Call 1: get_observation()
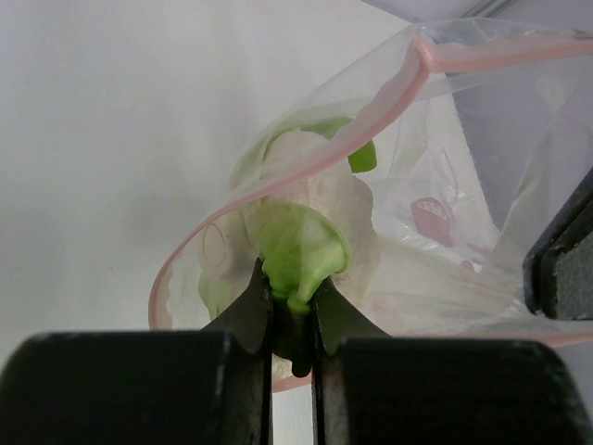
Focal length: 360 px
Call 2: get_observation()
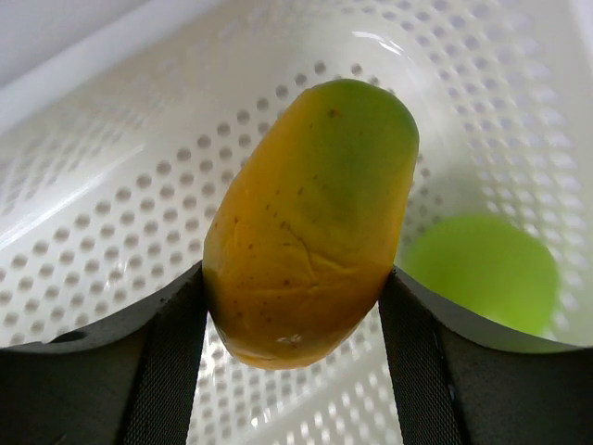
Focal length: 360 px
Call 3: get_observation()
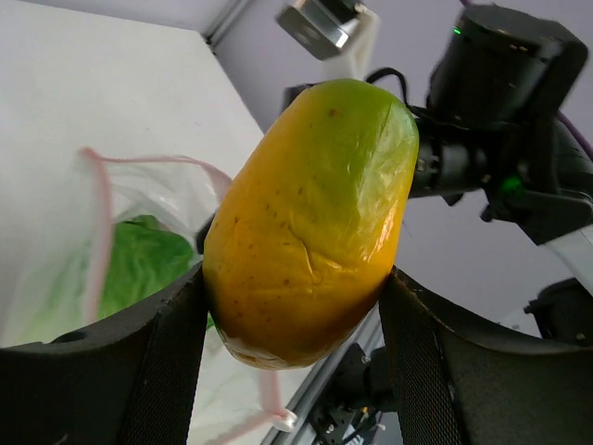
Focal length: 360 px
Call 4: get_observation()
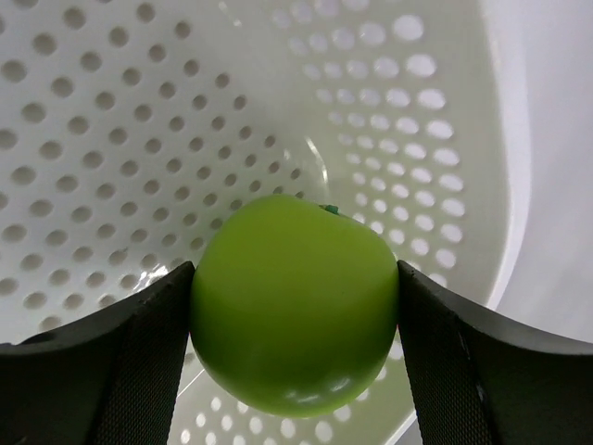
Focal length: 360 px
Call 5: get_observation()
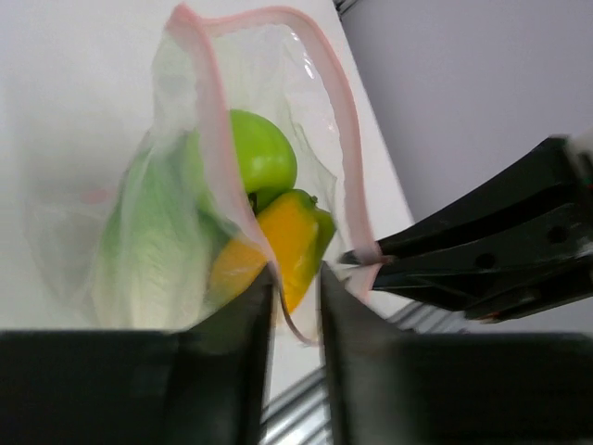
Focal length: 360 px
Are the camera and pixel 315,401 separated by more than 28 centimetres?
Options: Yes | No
Yes
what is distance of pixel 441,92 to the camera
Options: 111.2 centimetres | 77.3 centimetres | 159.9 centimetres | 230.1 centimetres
77.3 centimetres
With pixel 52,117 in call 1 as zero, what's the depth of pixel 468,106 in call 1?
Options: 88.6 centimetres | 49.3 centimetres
49.3 centimetres
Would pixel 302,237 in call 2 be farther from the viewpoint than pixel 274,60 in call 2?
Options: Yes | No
No
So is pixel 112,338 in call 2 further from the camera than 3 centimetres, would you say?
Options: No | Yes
Yes
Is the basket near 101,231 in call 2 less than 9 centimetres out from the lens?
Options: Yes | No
No
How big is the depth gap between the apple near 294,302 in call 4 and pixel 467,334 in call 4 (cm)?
2.5 centimetres
